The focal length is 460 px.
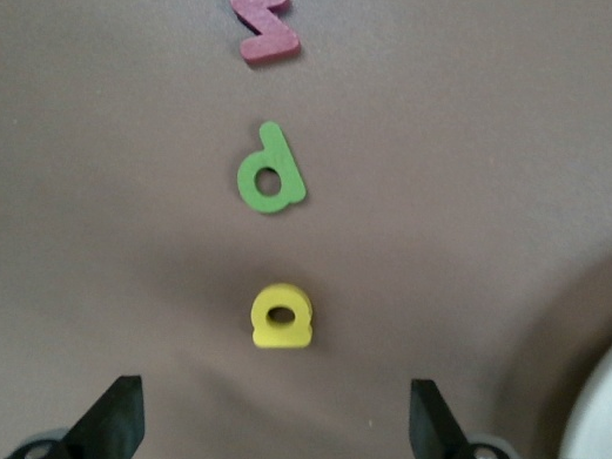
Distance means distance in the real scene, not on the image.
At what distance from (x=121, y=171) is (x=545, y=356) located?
19.2cm

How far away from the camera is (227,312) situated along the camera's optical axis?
194 mm

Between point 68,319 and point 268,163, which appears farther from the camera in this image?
point 68,319

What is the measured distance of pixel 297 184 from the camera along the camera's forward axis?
0.176 m

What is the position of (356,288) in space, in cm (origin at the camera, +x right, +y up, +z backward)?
(2.1, -2.4, -18.9)

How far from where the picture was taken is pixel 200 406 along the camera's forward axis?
20.2 centimetres

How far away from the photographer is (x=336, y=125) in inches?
7.03

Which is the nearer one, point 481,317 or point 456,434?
point 456,434

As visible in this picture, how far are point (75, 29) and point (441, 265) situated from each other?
0.569 ft

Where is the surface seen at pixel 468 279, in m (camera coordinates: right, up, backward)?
(0.067, -0.021, -0.186)

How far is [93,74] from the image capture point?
180 mm

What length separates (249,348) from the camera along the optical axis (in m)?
0.196

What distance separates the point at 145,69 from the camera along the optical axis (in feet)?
0.586

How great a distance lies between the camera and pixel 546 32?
6.65 inches

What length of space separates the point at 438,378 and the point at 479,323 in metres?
0.030

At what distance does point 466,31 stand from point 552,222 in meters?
0.082
